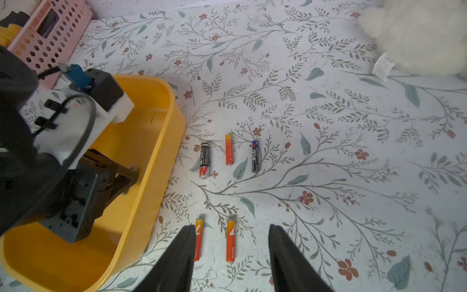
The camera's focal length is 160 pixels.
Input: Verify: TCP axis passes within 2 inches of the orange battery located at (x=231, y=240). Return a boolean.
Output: False
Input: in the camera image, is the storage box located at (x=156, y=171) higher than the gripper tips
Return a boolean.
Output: True
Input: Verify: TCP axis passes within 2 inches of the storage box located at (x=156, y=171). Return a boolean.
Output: False
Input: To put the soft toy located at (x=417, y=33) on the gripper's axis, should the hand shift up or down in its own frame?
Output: up
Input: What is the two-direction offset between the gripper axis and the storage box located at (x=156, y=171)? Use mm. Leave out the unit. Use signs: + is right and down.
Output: (-93, 31)
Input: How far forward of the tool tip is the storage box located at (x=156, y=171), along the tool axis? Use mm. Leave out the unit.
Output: 100
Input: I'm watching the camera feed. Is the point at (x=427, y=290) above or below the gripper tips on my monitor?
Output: Below
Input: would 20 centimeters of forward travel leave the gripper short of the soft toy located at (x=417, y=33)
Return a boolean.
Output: False
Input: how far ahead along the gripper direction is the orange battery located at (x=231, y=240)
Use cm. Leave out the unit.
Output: 6.5
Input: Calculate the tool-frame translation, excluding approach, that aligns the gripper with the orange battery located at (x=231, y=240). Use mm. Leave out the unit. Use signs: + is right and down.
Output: (-2, 99)
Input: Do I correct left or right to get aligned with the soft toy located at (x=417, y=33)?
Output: right
